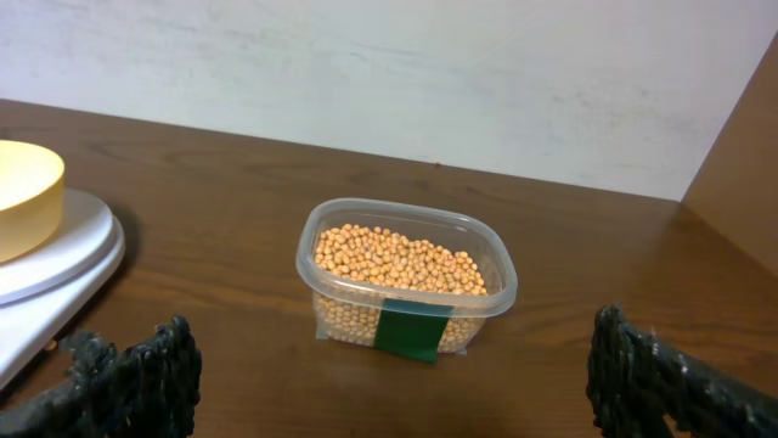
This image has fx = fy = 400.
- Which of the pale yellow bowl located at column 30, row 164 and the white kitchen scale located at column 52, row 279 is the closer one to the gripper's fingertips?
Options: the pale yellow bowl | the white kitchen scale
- the white kitchen scale
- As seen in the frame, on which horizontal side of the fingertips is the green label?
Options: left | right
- right
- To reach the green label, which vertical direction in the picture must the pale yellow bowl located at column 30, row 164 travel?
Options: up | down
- down
